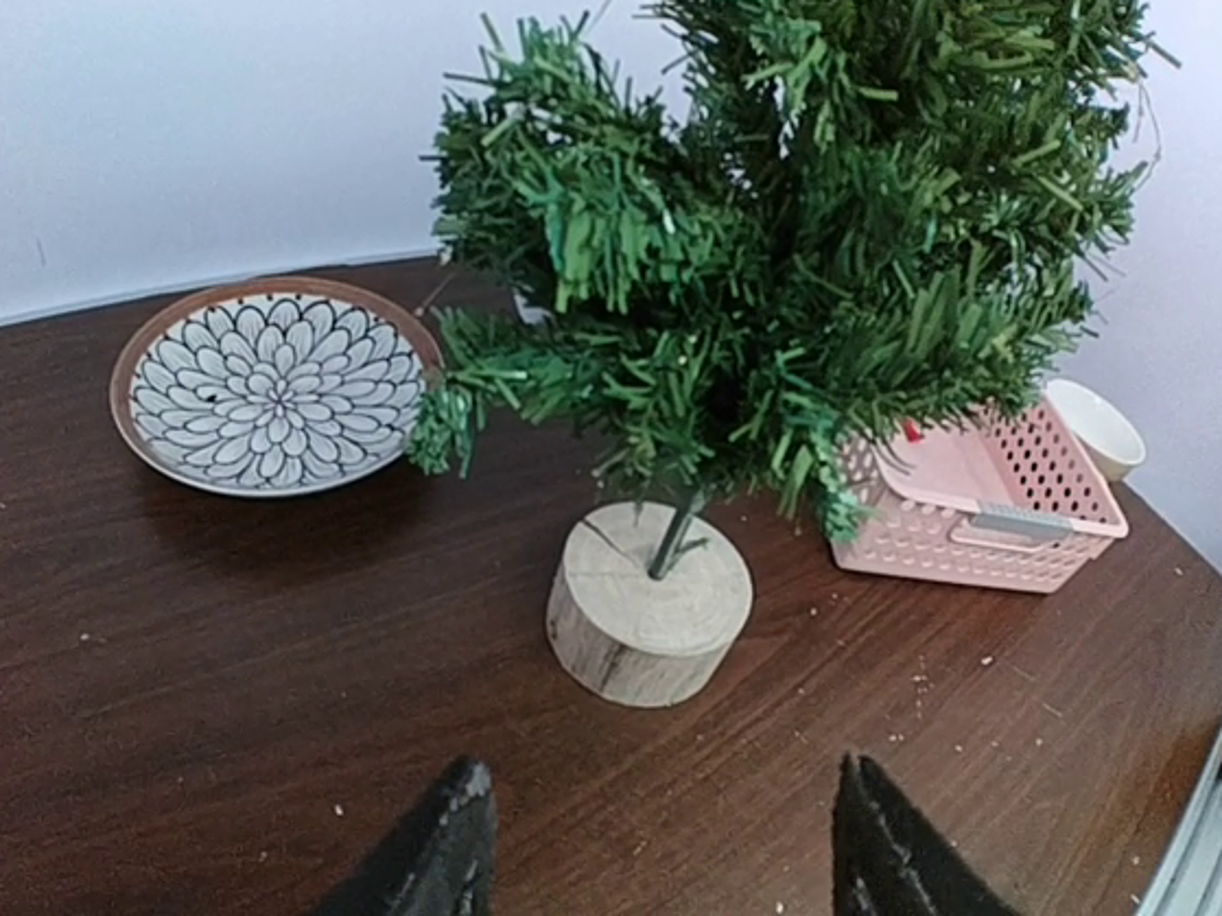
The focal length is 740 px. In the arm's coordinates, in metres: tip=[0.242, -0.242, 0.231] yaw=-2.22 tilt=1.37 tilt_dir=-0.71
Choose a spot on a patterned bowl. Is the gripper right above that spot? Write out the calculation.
Patterned bowl: pixel (272, 385)
Going straight down, the gripper lands: below the picture
Offset right in the picture ≈ -0.201 m
Offset up in the picture ≈ 0.303 m
Picture right, in the arm's axes = (cos(yaw), sin(yaw)) = (cos(-2.22), sin(-2.22)) = (-0.605, -0.797)
Picture up, in the arm's axes = (-sin(yaw), cos(yaw)) = (0.797, -0.605)
Move = offset right · picture right + offset up · picture up = -0.201 · (-0.605, -0.797) + 0.303 · (0.797, -0.605) = (0.363, -0.023) m
Target = tip + move = (0.242, -0.242) + (0.363, -0.023) = (0.605, -0.265) m
Distance to move = √(0.363² + (-0.023)²) = 0.364 m
Lined up (within 0.02 m)? 0.364 ≥ 0.02, so no
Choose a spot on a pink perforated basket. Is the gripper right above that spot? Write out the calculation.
Pink perforated basket: pixel (936, 499)
Going straight down, the gripper lands: below the picture
Offset right in the picture ≈ 0.198 m
Offset up in the picture ≈ 0.251 m
Picture right, in the arm's axes = (cos(yaw), sin(yaw)) = (cos(-2.22), sin(-2.22)) = (-0.605, -0.797)
Picture up, in the arm's axes = (-sin(yaw), cos(yaw)) = (0.797, -0.605)
Move = offset right · picture right + offset up · picture up = 0.198 · (-0.605, -0.797) + 0.251 · (0.797, -0.605) = (0.080, -0.310) m
Target = tip + move = (0.242, -0.242) + (0.080, -0.310) = (0.322, -0.552) m
Distance to move = √(0.080² + (-0.310)²) = 0.320 m
Lined up (within 0.02 m)? 0.320 ≥ 0.02, so no
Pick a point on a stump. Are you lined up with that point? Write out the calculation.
Stump: pixel (645, 641)
Going straight down, the gripper lands: below the picture
Offset right in the picture ≈ 0.038 m
Offset up in the picture ≈ 0.150 m
Picture right, in the arm's axes = (cos(yaw), sin(yaw)) = (cos(-2.22), sin(-2.22)) = (-0.605, -0.797)
Picture up, in the arm's axes = (-sin(yaw), cos(yaw)) = (0.797, -0.605)
Move = offset right · picture right + offset up · picture up = 0.038 · (-0.605, -0.797) + 0.150 · (0.797, -0.605) = (0.097, -0.121) m
Target = tip + move = (0.242, -0.242) + (0.097, -0.121) = (0.339, -0.363) m
Distance to move = √(0.097² + (-0.121)²) = 0.155 m
Lined up (within 0.02 m)? 0.155 ≥ 0.02, so no
